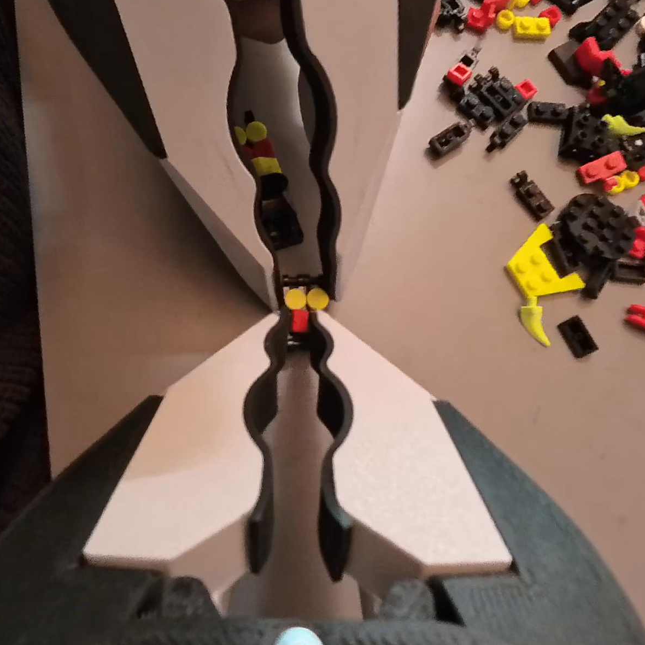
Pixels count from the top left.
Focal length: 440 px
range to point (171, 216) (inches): 6.6
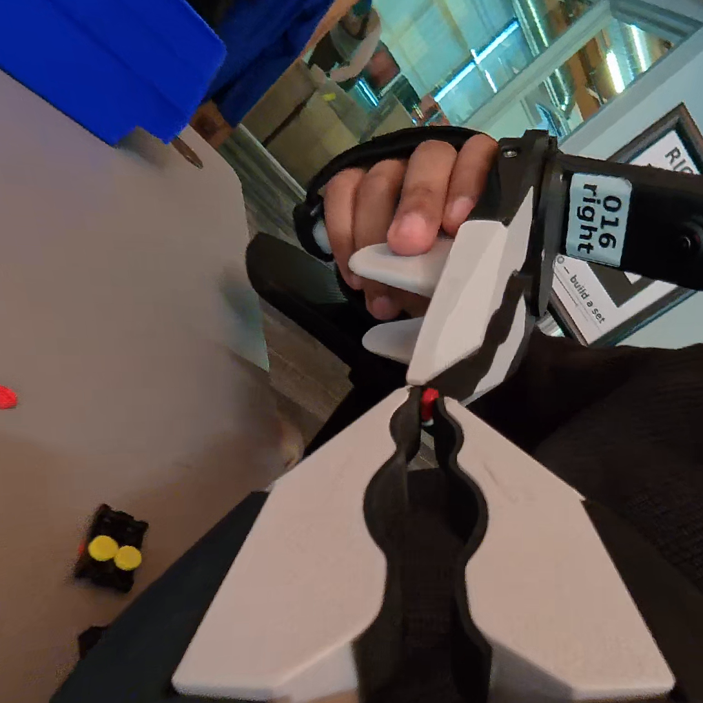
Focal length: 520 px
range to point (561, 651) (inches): 2.3
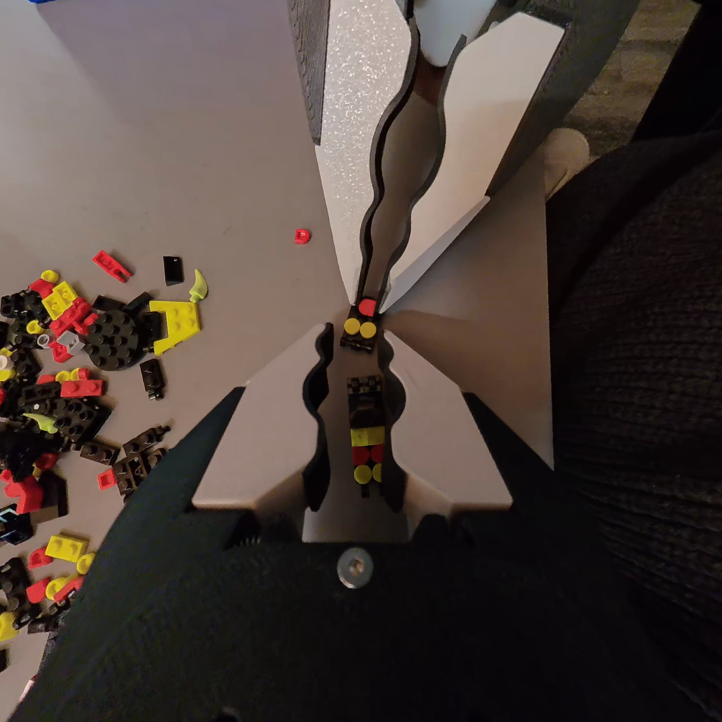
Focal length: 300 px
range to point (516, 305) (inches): 6.2
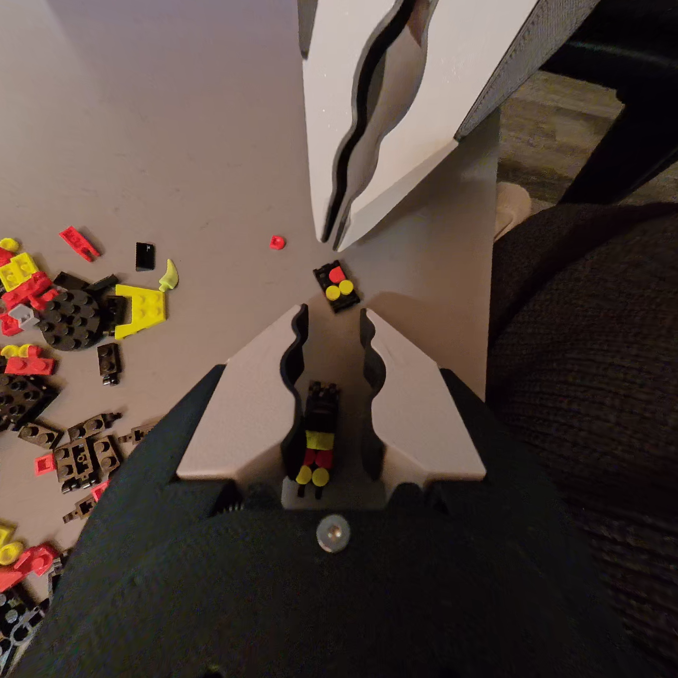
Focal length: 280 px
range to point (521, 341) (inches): 6.0
